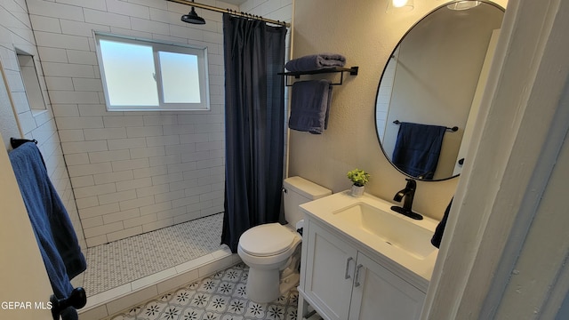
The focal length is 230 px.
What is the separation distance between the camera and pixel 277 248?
161cm

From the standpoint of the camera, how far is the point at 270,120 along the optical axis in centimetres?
199

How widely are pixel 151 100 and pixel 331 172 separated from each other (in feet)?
6.20

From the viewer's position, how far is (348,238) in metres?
1.13

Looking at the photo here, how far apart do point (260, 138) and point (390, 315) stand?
145cm

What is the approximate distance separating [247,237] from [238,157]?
2.12ft

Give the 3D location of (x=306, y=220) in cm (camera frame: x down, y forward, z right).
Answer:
(37, 139, 13)

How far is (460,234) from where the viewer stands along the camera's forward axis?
0.36 meters

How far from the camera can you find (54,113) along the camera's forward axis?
5.93ft

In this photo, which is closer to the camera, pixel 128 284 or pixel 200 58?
pixel 128 284

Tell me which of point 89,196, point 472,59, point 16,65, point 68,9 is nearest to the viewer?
point 472,59

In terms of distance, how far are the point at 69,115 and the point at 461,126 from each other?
272cm

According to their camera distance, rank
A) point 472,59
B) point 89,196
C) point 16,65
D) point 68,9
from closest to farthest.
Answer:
1. point 472,59
2. point 16,65
3. point 68,9
4. point 89,196

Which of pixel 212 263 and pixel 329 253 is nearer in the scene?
pixel 329 253

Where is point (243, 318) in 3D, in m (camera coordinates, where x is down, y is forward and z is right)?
(1.12, 1.62, -0.29)

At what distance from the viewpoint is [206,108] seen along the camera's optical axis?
2551mm

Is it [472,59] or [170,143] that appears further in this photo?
[170,143]

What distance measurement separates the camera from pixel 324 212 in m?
1.30

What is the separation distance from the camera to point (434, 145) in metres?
1.22

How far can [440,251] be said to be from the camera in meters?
0.39

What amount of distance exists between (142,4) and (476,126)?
2557 millimetres

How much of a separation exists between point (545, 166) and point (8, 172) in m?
0.91

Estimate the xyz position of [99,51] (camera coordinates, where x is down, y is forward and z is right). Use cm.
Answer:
(-92, 194, -157)
